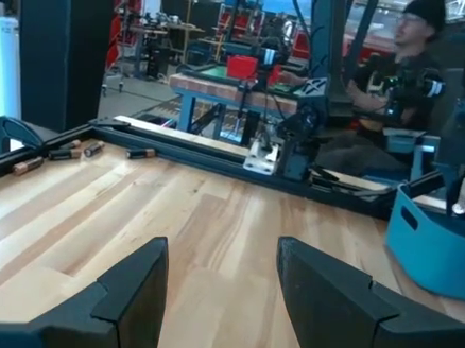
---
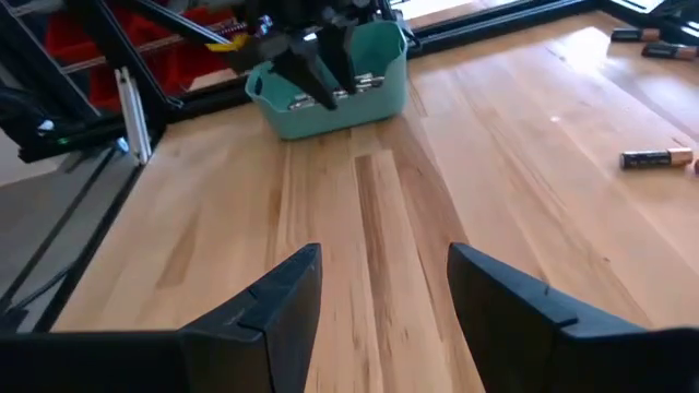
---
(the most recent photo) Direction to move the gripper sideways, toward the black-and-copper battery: right.
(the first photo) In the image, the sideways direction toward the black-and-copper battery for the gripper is left.
